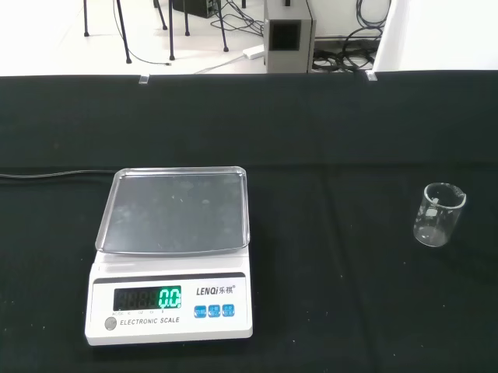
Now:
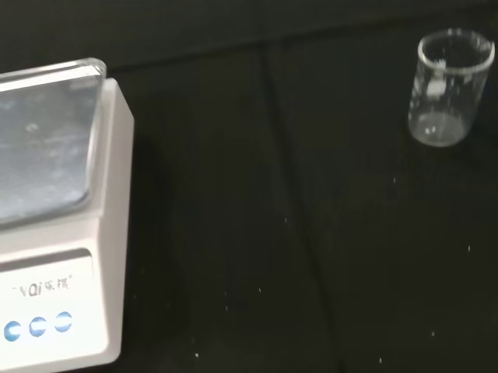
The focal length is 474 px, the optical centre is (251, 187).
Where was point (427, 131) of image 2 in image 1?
[423, 236]
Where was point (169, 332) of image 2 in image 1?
[277, 327]
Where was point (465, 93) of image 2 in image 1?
[448, 219]
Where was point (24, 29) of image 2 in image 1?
[161, 129]
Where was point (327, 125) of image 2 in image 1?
[364, 224]
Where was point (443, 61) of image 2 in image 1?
[437, 199]
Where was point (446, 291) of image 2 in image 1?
[430, 326]
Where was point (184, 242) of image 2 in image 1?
[281, 280]
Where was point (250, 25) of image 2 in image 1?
[314, 151]
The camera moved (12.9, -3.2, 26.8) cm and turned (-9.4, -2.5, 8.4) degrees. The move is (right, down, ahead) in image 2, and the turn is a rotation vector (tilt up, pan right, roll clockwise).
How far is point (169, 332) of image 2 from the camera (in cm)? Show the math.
Same point in image 1: (277, 327)
Lens distortion: small
Corrected for the turn = (277, 327) rotated by (9.4, 2.5, -8.4) degrees = (311, 240)
Parallax in x = 311 − 169 = 142 px
Pixels from centre = 311 − 251 = 60 px
Depth = (focal length × move right − pixels from centre × move ahead) ÷ parallax = (474 × 12.9 − 60 × 26.8) ÷ 142 = (6114.6 − 1608) ÷ 142 = 4506.6 ÷ 142 = 31.7 cm
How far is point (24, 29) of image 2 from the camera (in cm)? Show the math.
Same point in image 1: (161, 129)
Lens distortion: small
Corrected for the turn = (161, 129) rotated by (9.4, 2.5, -8.4) degrees = (166, 62)
Parallax in x = 166 − 24 = 142 px
Pixels from centre = 166 − 251 = -85 px
Depth = (focal length × move right − pixels from centre × move ahead) ÷ parallax = (474 × 12.9 − (-85) × 26.8) ÷ 142 = (6114.6 − (-2278)) ÷ 142 = 8392.6 ÷ 142 = 59.1 cm
